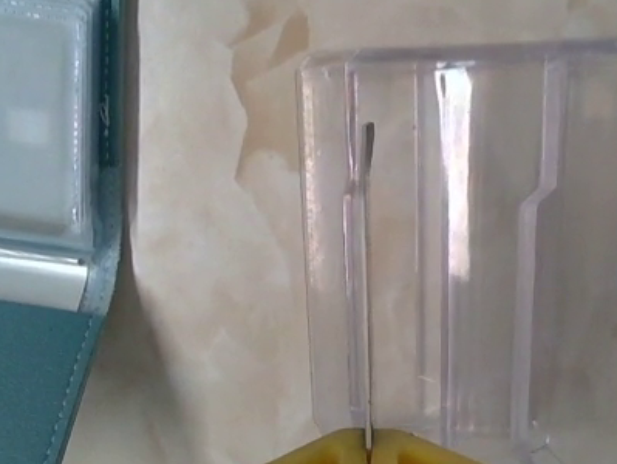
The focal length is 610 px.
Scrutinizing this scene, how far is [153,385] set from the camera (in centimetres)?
18.6

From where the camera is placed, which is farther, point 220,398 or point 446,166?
point 220,398

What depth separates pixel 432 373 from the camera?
17.0 centimetres

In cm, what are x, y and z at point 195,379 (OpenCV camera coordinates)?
(-3.3, 4.3, 18.3)

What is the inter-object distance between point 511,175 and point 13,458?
14.1cm

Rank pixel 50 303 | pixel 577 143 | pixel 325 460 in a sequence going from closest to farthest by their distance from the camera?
pixel 325 460 → pixel 577 143 → pixel 50 303

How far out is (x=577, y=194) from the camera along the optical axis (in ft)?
0.50

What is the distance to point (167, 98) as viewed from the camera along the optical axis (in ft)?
0.54

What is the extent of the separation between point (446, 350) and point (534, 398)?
0.095 ft

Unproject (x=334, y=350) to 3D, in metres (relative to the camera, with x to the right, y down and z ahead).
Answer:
(0.008, 0.034, 0.173)

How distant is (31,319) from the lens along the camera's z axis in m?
0.17

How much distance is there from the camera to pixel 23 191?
164mm

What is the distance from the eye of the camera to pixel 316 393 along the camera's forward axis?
17.8 centimetres

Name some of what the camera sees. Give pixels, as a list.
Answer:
- clear plastic stand (569, 242)

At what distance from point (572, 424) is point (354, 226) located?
85 mm

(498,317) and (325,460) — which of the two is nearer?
(325,460)

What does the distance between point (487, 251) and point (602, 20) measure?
6.4cm

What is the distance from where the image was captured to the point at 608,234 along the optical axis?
0.500ft
